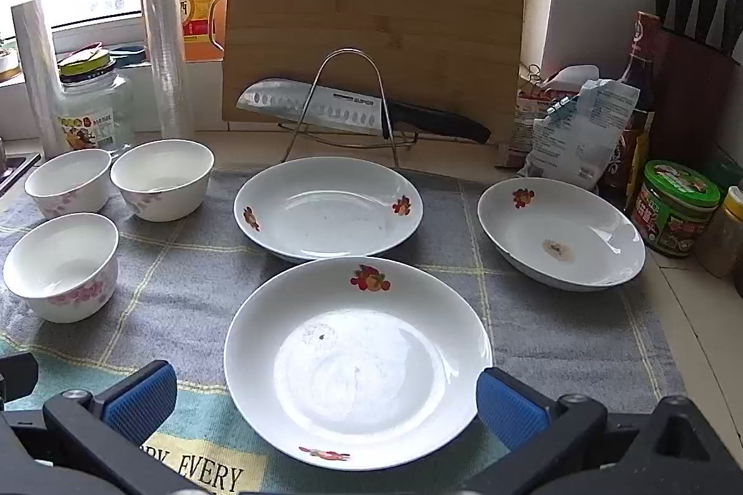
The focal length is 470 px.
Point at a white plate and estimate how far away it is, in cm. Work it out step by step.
Location: (352, 362)
Endpoints: (224, 364), (490, 364)
Span in pixels = 490 − 224 = 266 px
True span ≈ 17.9 cm
Distance from the camera = focal length × true span ÷ span in pixels = 470 × 17.9 ÷ 266 = 31.6 cm
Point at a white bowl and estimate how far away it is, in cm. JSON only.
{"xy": [64, 267], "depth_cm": 38.2}
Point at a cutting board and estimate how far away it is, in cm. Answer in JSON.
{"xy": [432, 4], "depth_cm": 47.3}
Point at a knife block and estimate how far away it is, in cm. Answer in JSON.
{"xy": [693, 75], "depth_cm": 41.1}
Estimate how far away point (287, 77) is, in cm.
52.0
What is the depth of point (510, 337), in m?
0.355
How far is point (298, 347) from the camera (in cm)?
34.0
